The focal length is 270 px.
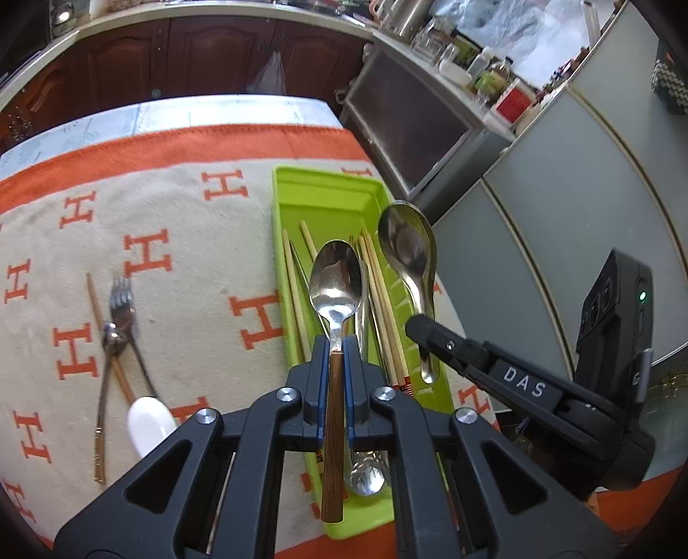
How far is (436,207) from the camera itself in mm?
709

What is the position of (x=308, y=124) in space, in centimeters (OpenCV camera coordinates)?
(-4.1, -21.6, 35.0)

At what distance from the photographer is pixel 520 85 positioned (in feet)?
1.52

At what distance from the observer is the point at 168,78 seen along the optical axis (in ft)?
1.91

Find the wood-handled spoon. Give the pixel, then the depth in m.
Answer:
(336, 280), 0.140 m

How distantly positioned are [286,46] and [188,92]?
385 millimetres

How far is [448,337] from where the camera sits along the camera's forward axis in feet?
0.47

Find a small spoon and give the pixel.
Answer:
(105, 374)

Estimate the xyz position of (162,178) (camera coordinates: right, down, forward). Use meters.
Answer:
(-0.184, -0.096, 0.223)

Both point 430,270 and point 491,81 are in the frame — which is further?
point 491,81

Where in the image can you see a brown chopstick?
(97,314)

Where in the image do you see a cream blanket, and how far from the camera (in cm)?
[194,275], 19.6 cm

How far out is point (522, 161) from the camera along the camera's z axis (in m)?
0.43

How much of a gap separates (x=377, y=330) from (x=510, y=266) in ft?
1.44

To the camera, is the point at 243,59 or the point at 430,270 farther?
the point at 243,59

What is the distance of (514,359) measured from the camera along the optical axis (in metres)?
0.09

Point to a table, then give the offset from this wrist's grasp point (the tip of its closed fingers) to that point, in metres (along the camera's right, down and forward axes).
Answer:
[181, 110], offset (-0.228, -0.269, 0.155)

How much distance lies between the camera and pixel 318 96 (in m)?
0.91

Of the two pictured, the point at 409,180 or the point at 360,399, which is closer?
the point at 360,399

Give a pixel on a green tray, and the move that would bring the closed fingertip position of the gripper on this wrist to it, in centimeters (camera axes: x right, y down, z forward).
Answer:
[320,194], offset (-1.6, -11.2, 13.0)

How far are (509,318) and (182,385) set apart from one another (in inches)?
23.97

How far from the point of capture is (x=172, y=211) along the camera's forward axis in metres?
0.21

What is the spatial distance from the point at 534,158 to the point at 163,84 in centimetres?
110.9
